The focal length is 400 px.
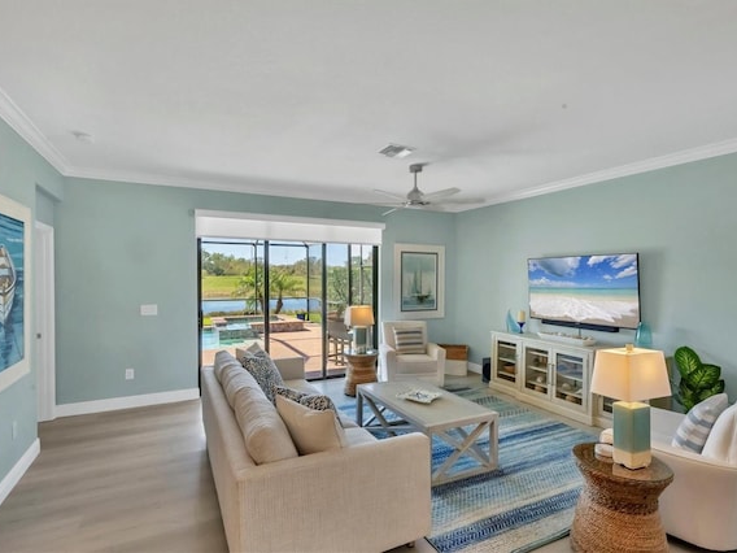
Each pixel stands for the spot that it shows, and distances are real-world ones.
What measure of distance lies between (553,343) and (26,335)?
190 inches

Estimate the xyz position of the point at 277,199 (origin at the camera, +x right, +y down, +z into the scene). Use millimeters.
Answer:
(-1187, -1007, 5271)

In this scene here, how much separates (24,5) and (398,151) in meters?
2.49

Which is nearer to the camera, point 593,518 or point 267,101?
point 593,518

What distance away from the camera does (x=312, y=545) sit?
189 centimetres

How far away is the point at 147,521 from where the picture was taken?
2.49 meters

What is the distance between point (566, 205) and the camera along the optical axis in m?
4.75

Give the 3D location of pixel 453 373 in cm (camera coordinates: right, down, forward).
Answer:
(127, 144, 596)

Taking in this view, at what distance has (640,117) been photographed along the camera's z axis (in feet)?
9.24

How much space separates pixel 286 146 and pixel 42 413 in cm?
366

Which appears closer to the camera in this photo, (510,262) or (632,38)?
(632,38)

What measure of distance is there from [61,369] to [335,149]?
3645 millimetres

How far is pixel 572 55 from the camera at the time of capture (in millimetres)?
2035

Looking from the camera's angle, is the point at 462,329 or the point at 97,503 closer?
the point at 97,503

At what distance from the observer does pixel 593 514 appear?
212cm

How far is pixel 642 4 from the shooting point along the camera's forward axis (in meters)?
1.66

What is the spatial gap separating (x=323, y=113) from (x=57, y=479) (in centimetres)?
327

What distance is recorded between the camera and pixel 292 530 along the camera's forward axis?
72.7 inches

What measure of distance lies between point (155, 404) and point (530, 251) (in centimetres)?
491

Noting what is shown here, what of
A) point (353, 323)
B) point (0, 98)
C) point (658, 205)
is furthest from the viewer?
point (353, 323)

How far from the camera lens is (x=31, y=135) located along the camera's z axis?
3148 millimetres

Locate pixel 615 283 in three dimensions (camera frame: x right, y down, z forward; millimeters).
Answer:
(2545, 73, 4098)

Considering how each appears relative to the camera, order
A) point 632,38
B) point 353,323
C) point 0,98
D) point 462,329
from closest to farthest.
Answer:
point 632,38 < point 0,98 < point 353,323 < point 462,329
